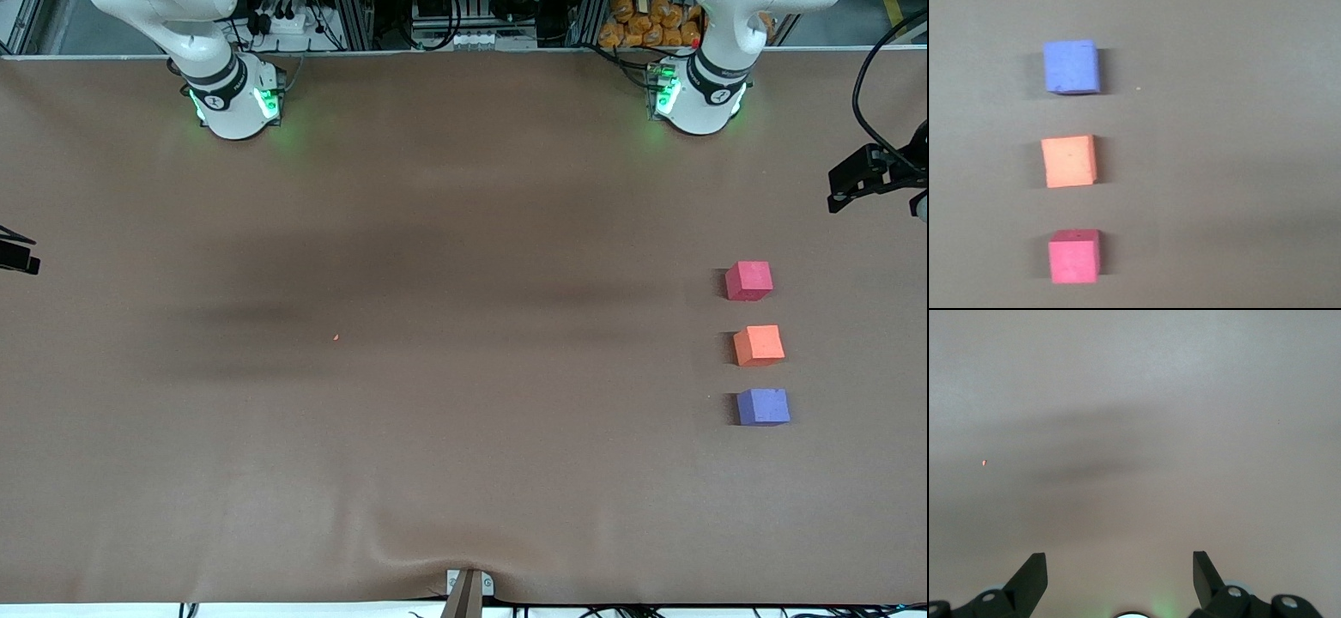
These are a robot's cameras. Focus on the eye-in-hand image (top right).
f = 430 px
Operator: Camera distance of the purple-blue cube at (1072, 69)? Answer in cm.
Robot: Around 53.0 cm.
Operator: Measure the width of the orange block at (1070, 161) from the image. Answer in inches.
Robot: It measures about 2.6 in.
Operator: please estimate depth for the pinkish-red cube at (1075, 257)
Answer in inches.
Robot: Around 22.7 in.
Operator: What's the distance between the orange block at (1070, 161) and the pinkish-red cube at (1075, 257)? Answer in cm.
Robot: Straight line: 12.8 cm.
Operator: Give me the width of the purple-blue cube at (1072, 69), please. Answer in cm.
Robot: Probably around 6.7 cm.
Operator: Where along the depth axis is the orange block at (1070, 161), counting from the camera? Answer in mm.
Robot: It's 554 mm away.
